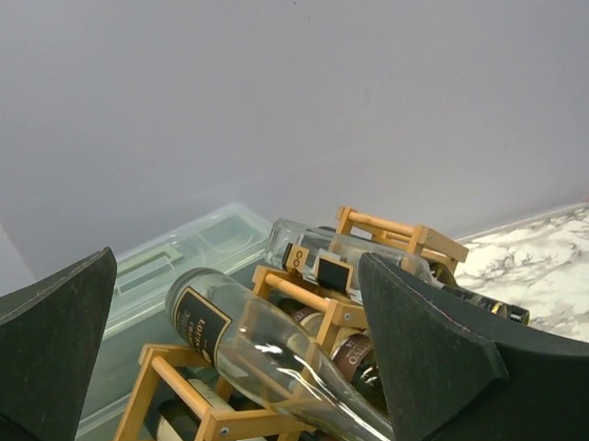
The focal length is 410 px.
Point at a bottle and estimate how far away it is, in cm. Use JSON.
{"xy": [253, 343], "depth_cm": 35.4}
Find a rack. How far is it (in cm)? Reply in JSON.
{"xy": [222, 425], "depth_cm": 31.4}
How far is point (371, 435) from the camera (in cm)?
27.9
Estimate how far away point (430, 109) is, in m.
0.714
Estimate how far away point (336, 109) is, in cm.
69.6
